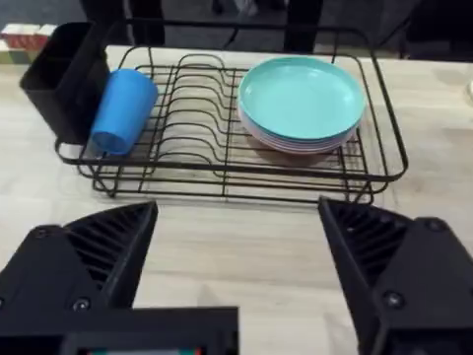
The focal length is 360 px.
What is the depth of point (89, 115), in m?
0.480
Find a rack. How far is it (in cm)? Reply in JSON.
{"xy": [229, 168], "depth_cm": 39.4}
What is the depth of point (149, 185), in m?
0.490
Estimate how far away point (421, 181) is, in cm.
49.3
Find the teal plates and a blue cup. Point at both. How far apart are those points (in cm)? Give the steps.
Teal plates: at (300, 95), depth: about 53.5 cm
Blue cup: at (122, 110), depth: about 47.1 cm
Gap in the image plane: about 24.6 cm
Depth gap = 53.5 - 47.1 = 6.4 cm
Distance = sqrt(gap in the image plane^2 + depth gap^2) = sqrt(24.6^2 + 6.4^2) = 25.4 cm
